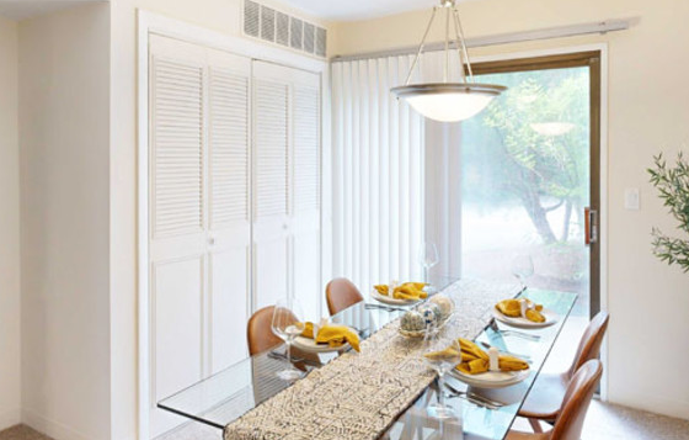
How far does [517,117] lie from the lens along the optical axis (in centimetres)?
363

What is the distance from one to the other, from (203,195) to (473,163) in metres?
1.83

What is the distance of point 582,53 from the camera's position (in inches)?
131

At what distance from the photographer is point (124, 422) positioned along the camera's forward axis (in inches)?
112

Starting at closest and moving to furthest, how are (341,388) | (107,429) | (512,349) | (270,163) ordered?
(341,388) < (512,349) < (107,429) < (270,163)

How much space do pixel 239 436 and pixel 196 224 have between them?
1.91 metres

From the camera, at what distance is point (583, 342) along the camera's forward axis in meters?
2.19

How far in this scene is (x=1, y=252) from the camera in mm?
3148

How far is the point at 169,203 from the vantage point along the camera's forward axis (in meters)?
3.05

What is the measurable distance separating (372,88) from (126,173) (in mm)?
1939

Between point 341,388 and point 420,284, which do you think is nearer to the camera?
point 341,388

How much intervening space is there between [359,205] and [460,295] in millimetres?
1449

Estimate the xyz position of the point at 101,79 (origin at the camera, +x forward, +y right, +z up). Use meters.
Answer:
(2.74, -1.18, 0.69)

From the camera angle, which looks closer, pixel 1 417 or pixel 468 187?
pixel 1 417

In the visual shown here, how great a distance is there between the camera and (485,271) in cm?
378

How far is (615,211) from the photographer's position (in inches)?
128

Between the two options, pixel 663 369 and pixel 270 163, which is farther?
pixel 270 163

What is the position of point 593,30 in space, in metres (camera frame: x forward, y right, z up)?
(3.20, 1.50, 1.14)

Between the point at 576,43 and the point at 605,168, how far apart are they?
0.79 metres

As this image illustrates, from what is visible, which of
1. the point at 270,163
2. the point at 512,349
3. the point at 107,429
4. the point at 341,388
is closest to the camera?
the point at 341,388

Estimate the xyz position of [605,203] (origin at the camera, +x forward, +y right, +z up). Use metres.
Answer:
(3.29, 1.61, 0.10)

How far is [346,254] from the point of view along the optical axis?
13.8 ft

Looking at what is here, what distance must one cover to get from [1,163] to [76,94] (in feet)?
2.21
